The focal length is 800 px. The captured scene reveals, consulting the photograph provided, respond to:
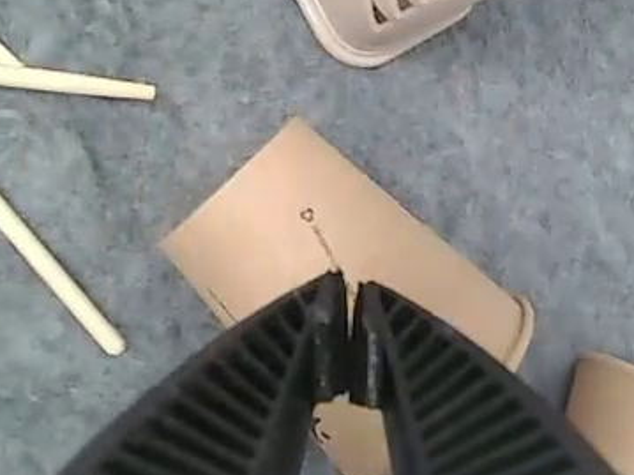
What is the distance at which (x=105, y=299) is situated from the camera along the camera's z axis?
0.787 feet

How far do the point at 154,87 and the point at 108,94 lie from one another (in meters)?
0.01

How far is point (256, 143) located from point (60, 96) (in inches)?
2.37

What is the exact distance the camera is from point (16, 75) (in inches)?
9.01

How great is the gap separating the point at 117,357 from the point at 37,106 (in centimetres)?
7.5

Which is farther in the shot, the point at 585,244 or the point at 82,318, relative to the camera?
the point at 585,244

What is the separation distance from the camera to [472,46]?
0.979 ft

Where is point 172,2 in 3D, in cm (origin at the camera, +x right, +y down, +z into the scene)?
(-4.5, -7.4, 25.2)

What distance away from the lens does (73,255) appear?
23.7cm

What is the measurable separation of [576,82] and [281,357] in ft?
0.81

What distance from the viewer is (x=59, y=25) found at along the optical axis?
0.24m

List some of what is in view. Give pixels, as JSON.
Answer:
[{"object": "paper cup", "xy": [274, 230]}]

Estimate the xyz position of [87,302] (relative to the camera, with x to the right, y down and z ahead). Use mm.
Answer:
(-64, 18, 235)

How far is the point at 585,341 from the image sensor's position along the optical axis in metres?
0.31

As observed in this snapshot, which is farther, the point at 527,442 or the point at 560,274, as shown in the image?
the point at 560,274

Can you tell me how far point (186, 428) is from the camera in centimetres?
9.8

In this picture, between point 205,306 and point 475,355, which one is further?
point 205,306

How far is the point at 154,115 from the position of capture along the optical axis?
24.8cm
